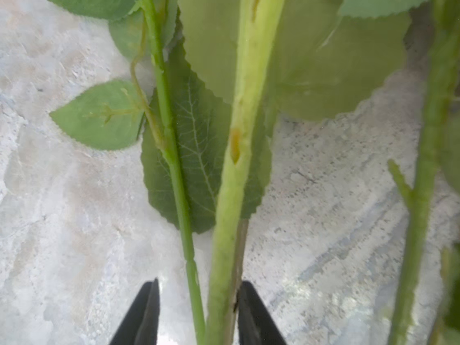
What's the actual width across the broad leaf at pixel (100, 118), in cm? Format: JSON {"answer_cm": 4.0}
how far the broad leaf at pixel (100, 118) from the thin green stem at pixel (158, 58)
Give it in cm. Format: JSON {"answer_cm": 4.3}
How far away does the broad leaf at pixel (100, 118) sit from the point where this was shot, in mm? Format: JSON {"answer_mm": 140}
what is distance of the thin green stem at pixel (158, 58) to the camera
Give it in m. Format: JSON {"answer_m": 0.124}
